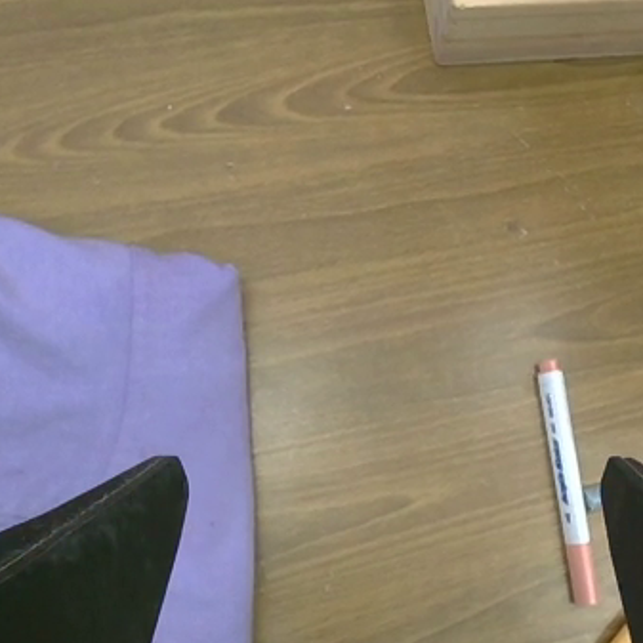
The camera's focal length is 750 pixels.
Looking at a transparency of this image from the side where it reads correctly, is the purple cloth at pixel (0, 361) to the left or right?

left

To push the purple cloth at pixel (0, 361) off the nearer of the photo's left and right edges, which side of it do I poke, right or left?

right

